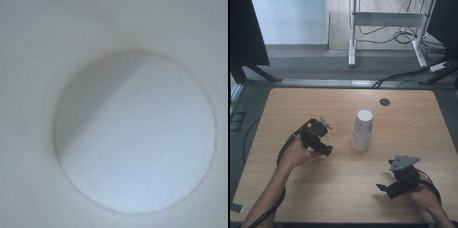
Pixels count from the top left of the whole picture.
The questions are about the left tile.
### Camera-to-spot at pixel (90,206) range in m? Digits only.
0.161

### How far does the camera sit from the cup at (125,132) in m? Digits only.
0.168

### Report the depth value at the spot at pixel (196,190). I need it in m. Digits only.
0.160

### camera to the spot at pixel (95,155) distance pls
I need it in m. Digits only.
0.168

